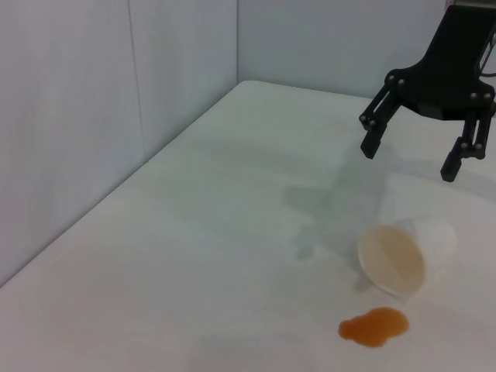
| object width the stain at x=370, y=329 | 0.04 m |
